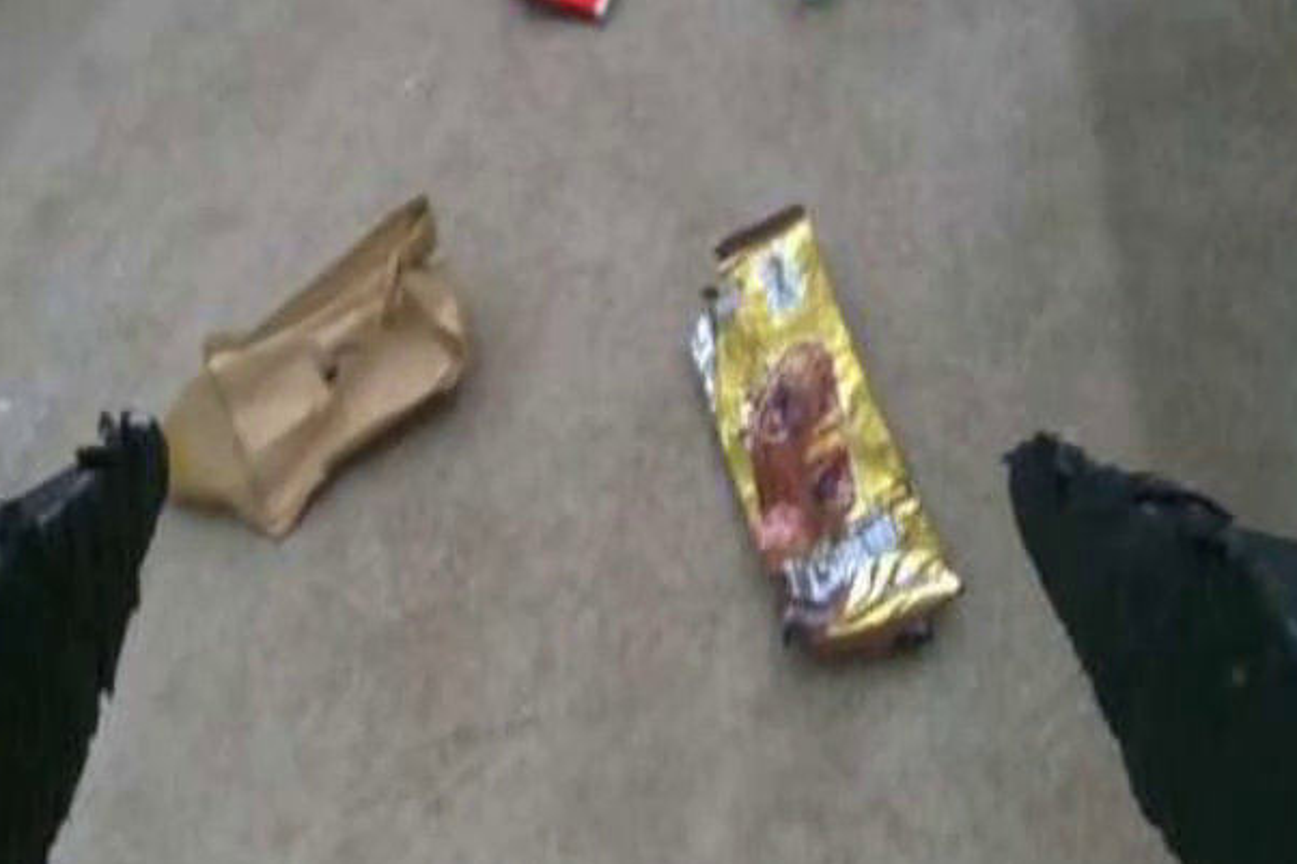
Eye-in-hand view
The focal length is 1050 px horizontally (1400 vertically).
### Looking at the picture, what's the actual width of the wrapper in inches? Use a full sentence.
A grasp on the wrapper requires a jaw opening of about 2.9 in.

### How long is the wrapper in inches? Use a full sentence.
Physically, the wrapper is about 7.9 in in length.

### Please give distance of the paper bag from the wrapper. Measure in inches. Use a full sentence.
The segment joining the paper bag and the wrapper has a length of 9.8 in.

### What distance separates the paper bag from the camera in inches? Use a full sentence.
The range from the camera to the paper bag is 21.6 in.

